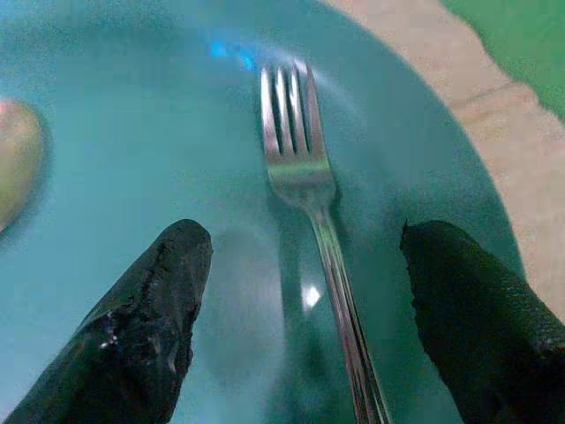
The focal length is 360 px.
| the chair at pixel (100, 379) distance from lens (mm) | Not visible. |
